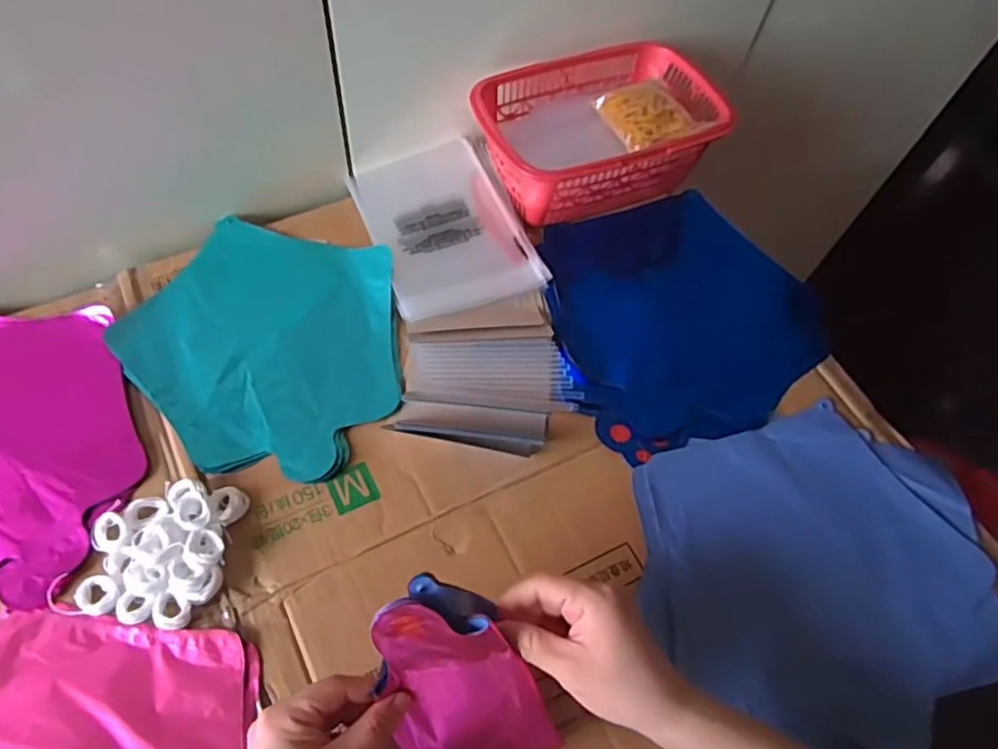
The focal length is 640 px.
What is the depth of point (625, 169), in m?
0.561
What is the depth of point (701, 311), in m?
0.536
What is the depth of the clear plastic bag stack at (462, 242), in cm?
57.6
